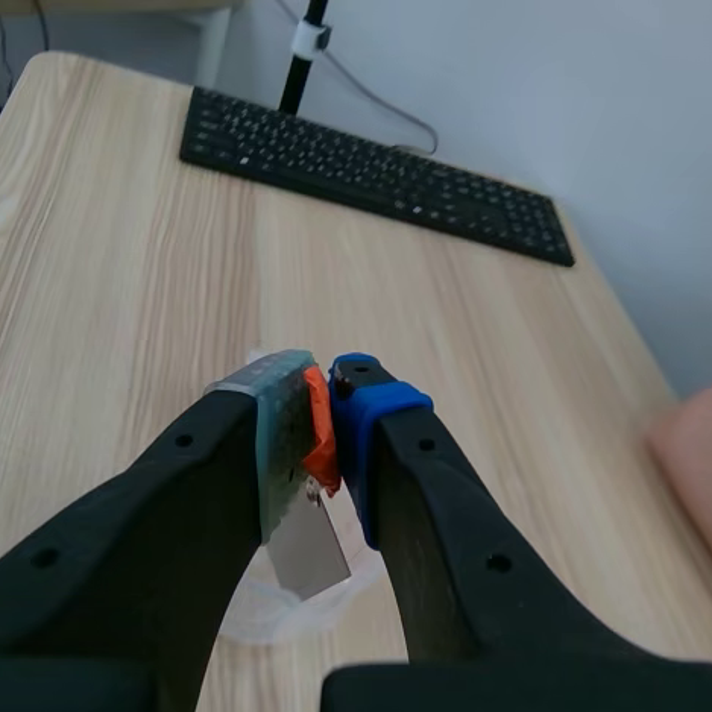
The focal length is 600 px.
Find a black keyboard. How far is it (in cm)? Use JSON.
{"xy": [246, 140], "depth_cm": 54.6}
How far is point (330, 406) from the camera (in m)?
0.120
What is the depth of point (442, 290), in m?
0.526
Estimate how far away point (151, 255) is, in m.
0.422
